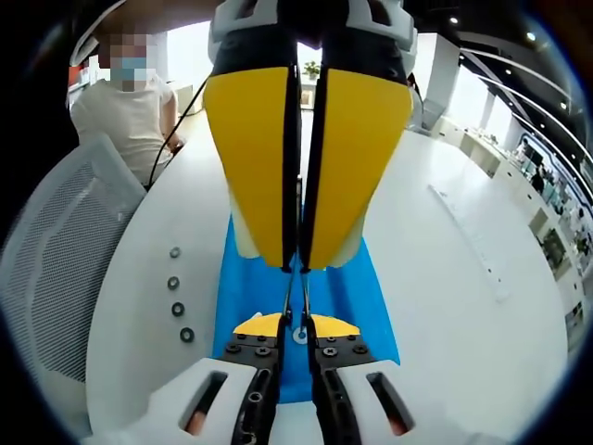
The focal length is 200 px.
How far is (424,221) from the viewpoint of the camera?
278 mm

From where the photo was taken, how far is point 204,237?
22.1 cm

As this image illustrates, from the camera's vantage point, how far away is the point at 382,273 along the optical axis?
0.679 feet

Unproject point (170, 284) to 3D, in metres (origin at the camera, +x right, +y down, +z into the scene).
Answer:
(-0.138, 0.062, 0.172)

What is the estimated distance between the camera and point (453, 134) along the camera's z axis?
203.7cm

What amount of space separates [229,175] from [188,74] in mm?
4592

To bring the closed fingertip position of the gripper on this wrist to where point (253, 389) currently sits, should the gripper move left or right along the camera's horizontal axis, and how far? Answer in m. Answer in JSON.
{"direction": "left", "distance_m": 0.018}

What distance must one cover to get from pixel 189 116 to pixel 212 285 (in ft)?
13.904

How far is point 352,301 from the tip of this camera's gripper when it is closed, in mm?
64

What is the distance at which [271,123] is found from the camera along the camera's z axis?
3.7 cm

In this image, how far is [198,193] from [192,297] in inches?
6.85

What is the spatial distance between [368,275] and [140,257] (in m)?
0.262

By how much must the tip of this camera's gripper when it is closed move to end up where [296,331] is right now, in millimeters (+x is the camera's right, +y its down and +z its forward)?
(-7, 29, 28)

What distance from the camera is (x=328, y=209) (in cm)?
4.2

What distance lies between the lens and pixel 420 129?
147.6 cm

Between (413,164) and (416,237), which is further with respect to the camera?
(413,164)

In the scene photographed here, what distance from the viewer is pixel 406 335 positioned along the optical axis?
15.5cm

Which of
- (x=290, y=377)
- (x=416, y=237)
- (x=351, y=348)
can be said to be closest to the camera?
(x=351, y=348)

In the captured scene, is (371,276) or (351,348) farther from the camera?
(371,276)

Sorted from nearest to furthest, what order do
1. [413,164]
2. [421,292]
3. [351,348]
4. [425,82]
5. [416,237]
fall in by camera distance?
[351,348]
[421,292]
[416,237]
[413,164]
[425,82]

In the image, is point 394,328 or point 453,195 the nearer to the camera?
point 394,328

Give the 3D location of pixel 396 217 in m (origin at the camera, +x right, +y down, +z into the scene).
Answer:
(0.150, -0.014, 0.277)

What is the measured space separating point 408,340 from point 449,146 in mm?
991

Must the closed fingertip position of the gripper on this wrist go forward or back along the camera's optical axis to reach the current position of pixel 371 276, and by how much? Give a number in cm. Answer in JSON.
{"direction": "forward", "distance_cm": 2.2}

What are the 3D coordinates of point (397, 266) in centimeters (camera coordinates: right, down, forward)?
(12.1, 4.9, 21.4)

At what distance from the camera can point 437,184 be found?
1.234 feet

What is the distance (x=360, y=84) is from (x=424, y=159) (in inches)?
23.35
